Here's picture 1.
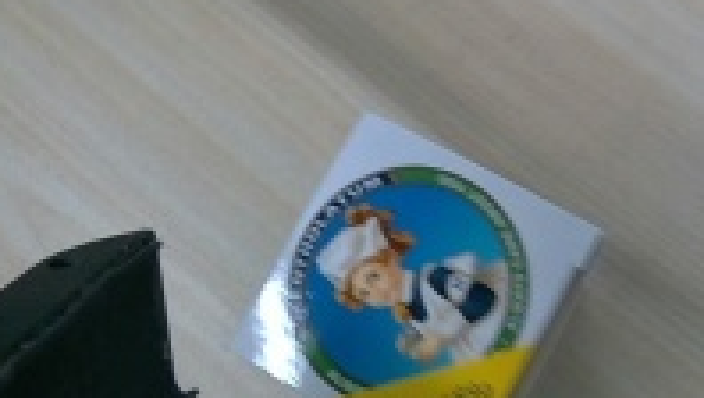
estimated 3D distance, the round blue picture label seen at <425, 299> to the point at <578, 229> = 0.026 metres.
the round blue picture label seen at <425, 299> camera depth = 0.119 metres.
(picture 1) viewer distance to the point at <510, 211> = 0.119 metres.
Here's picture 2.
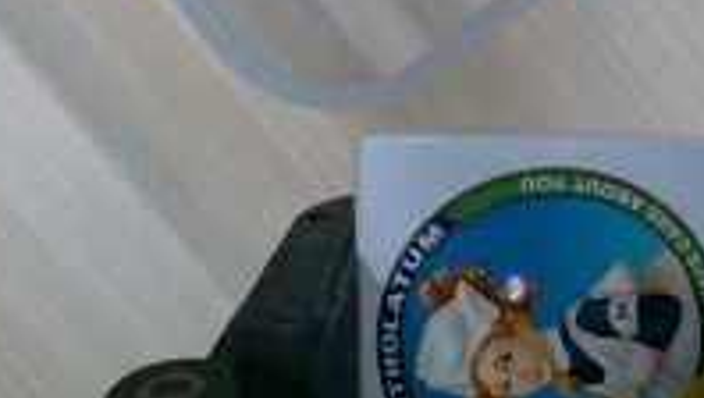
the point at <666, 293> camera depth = 0.082 metres.
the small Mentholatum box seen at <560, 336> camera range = 0.083 metres.
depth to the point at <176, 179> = 0.276 metres.
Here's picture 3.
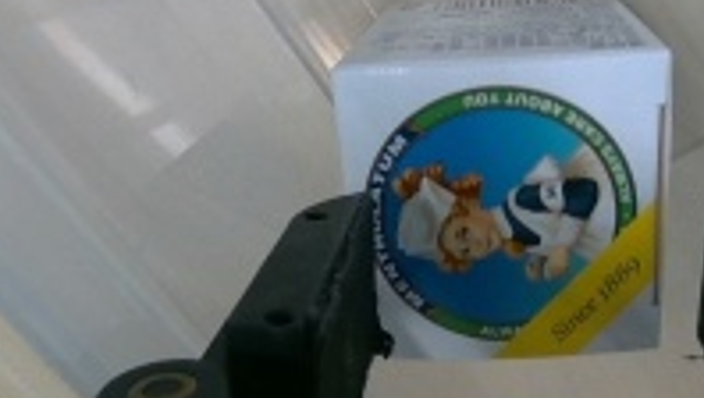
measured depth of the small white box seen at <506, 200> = 0.090 metres.
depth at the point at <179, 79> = 0.177 metres.
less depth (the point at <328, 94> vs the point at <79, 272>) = The point at <328, 94>.
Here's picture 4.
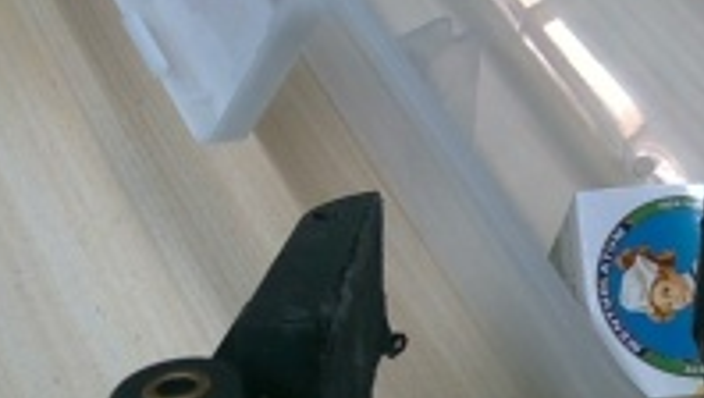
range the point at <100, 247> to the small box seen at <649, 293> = 0.161 metres.
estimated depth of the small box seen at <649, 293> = 0.149 metres.
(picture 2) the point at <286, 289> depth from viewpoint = 0.081 metres.
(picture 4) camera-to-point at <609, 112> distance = 0.239 metres.
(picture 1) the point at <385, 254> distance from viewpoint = 0.123 metres.
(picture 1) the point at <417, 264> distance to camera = 0.121 metres.
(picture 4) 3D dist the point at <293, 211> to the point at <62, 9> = 0.108 metres.
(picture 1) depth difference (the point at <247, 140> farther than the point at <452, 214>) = 0.082 metres.
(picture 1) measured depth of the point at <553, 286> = 0.115 metres.
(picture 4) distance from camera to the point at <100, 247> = 0.241 metres.
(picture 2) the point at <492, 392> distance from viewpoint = 0.085 metres.
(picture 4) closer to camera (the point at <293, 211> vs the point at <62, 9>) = The point at <293, 211>.
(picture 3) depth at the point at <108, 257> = 0.196 metres.
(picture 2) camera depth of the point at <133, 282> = 0.277 metres.
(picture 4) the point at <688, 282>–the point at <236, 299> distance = 0.130 metres.
